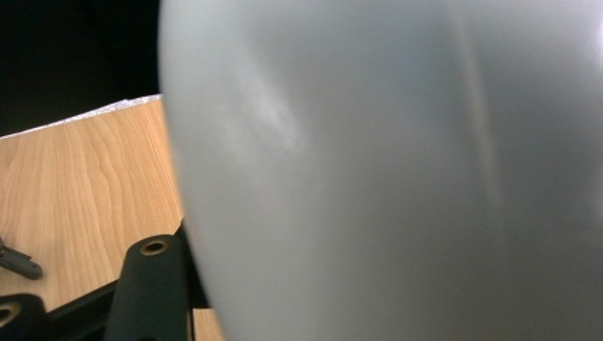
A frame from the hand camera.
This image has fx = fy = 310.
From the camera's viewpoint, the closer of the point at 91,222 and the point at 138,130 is the point at 91,222.
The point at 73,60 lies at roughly 1046mm from the camera.
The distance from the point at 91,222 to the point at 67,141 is 163mm.
